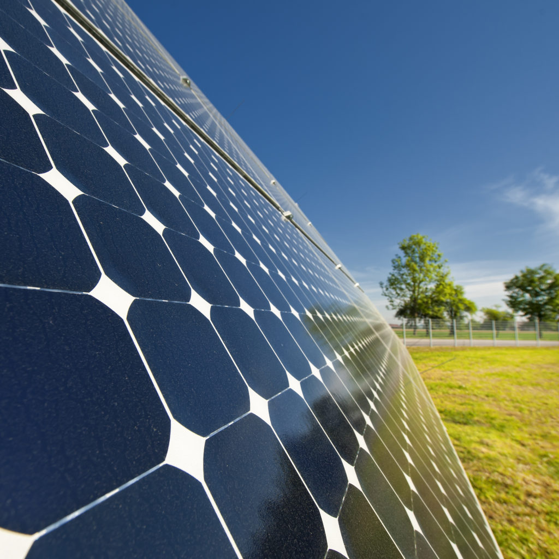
Q: Tell me how far into the scene the dark blue solar cell near (189, 365) sits, measured from the camera. Report lengths in cm. No need to be exact. Reply in plain English.
A: 29 cm.
